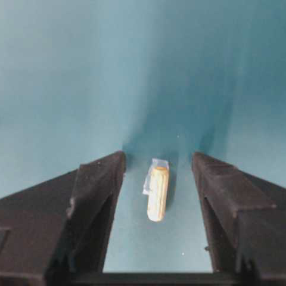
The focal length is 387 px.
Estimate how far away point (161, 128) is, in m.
0.180
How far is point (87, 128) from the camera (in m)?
0.182
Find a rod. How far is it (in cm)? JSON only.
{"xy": [158, 193], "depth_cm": 18.1}
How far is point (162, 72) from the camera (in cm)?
17.3
